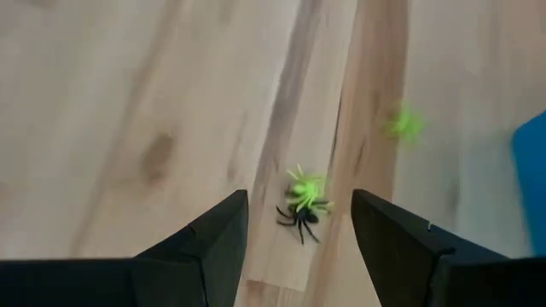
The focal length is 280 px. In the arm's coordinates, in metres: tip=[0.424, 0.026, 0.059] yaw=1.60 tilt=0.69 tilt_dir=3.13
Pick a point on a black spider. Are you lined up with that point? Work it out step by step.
Black spider: at (298, 217)
Going straight down, the gripper lands at: (291, 217)
Offset right in the image ~ 0.003 m
Offset up in the image ~ 0.000 m
Image right, in the arm's axes = (cos(yaw), sin(yaw)) = (cos(1.60), sin(1.60)) = (-0.029, 1.000)
Image up, in the arm's axes = (-sin(yaw), cos(yaw)) = (-1.000, -0.029)
Move = offset right * image right + offset up * image up = 0.003 * (-0.029, 1.000) + 0.000 * (-1.000, -0.029) = (0.000, 0.003) m
New position = tip + move = (0.424, 0.026) + (0.000, 0.003) = (0.424, 0.029) m
Length of the move = sqrt(0.000**2 + 0.003**2) = 0.003 m
Lined up (within 0.02 m)? 0.003 < 0.02, so yes
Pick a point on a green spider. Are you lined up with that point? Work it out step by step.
Green spider: at (304, 191)
Going straight down, the gripper lands at: (291, 217)
Offset right in the image ~ 0.007 m
Offset up in the image ~ 0.016 m
Image right, in the arm's axes = (cos(yaw), sin(yaw)) = (cos(1.60), sin(1.60)) = (-0.029, 1.000)
Image up, in the arm's axes = (-sin(yaw), cos(yaw)) = (-1.000, -0.029)
Move = offset right * image right + offset up * image up = 0.007 * (-0.029, 1.000) + 0.016 * (-1.000, -0.029) = (-0.016, 0.007) m
New position = tip + move = (0.424, 0.026) + (-0.016, 0.007) = (0.408, 0.033) m
Length of the move = sqrt((-0.016)**2 + 0.007**2) = 0.017 m
Lined up (within 0.02 m)? 0.017 < 0.02, so yes
